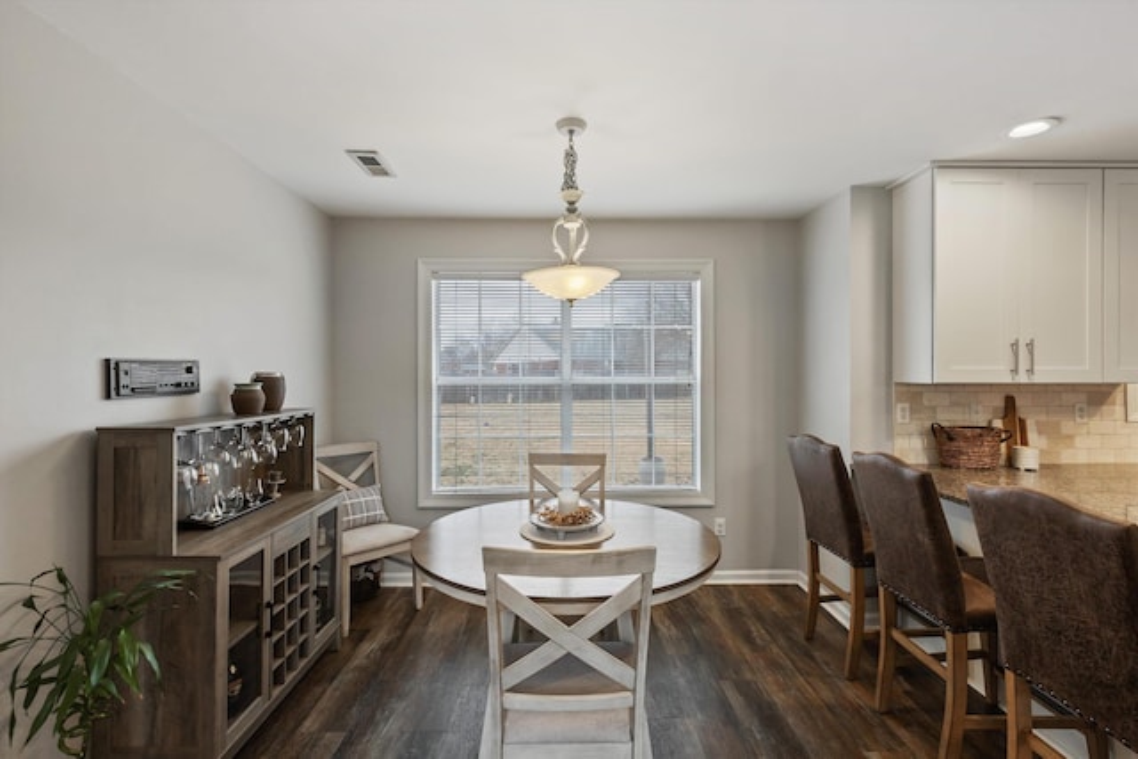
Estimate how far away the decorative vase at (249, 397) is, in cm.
242.0
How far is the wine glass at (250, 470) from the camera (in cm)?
261.9
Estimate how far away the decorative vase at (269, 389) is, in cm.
266.0
